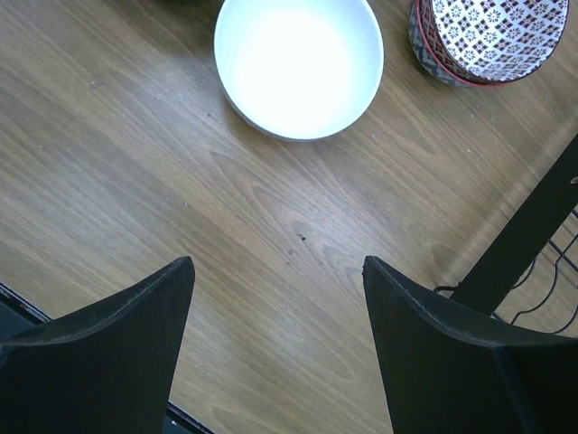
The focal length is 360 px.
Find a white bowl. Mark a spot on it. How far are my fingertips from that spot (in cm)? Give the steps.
Where the fingertips would meet: at (276, 266), depth ≈ 14.9 cm
White bowl: at (300, 62), depth ≈ 26.0 cm
Forward = object depth − fingertip depth = 26.0 − 14.9 = 11.1 cm
Right of the fingertips ≈ 1.3 cm
Down from the fingertips ≈ -13.4 cm
Straight-line distance = √(forward² + right² + down²) = √(11.1² + 1.3² + (-13.4)²) = 17.4 cm
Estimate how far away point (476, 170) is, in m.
0.340
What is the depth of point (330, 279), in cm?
32.0
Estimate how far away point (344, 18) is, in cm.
25.4
